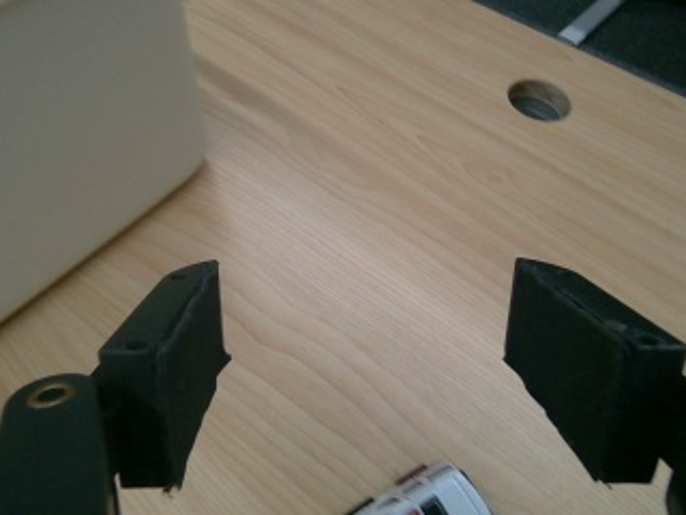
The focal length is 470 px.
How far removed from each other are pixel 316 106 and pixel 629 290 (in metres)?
0.239

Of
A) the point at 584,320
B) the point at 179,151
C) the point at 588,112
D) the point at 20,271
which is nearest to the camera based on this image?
the point at 584,320

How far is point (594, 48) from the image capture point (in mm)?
1472

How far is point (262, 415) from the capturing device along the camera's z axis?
0.227m

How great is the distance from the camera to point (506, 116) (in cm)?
35.4

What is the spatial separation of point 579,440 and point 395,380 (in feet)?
0.549

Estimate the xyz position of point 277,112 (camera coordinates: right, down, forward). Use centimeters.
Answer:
(-4.8, -10.5, 33.7)

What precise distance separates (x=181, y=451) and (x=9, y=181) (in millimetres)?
171

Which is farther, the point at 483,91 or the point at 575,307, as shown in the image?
the point at 483,91

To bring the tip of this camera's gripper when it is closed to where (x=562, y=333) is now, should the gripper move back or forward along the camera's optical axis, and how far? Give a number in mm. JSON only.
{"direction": "back", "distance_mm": 30}

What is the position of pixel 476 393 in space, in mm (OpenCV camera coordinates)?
(69, 70, 242)

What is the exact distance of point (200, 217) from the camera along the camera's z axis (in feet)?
0.930

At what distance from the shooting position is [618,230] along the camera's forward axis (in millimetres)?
305

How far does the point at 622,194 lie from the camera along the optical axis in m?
0.323

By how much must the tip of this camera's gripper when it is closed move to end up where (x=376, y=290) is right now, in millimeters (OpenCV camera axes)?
(14, 12, 155)

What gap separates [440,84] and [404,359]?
0.751ft

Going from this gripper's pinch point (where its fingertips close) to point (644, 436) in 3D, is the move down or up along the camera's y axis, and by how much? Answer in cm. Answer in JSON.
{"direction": "down", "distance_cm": 2.0}

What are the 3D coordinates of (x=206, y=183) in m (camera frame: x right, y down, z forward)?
(-0.088, -0.048, 0.298)

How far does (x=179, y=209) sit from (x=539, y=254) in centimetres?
22.4

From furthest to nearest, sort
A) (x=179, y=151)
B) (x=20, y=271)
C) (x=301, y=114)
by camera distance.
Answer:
(x=301, y=114)
(x=179, y=151)
(x=20, y=271)

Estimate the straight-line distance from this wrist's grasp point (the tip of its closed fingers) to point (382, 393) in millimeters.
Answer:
141

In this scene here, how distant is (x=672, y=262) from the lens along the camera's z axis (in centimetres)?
29.5

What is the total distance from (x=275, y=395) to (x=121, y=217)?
0.425 feet

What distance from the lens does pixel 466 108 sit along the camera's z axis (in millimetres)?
356

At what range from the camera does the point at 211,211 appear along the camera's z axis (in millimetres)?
287

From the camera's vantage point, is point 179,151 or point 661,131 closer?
point 179,151

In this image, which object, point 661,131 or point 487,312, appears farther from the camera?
point 661,131
